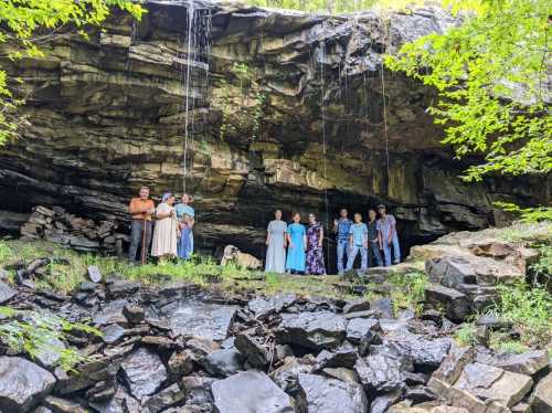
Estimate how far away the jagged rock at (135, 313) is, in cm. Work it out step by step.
Edges: (122, 312), (145, 312)
Actual size ≈ 31.5 cm
Size in pixels = 145 − 122 = 23 px
Focal length ≈ 450 px
Distance = focal length × actual size / size in pixels = 450 × 31.5 / 23 = 616.3 cm
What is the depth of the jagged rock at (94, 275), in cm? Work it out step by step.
Edges: (94, 265), (94, 282)
Actual size ≈ 31.1 cm
Size in pixels = 282 − 265 = 17 px
Distance = focal length × actual size / size in pixels = 450 × 31.1 / 17 = 823.2 cm
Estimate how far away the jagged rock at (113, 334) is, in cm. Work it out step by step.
Edges: (102, 331), (124, 331)
Actual size ≈ 29.8 cm
Size in pixels = 124 − 102 = 22 px
Distance = focal length × actual size / size in pixels = 450 × 29.8 / 22 = 609.5 cm
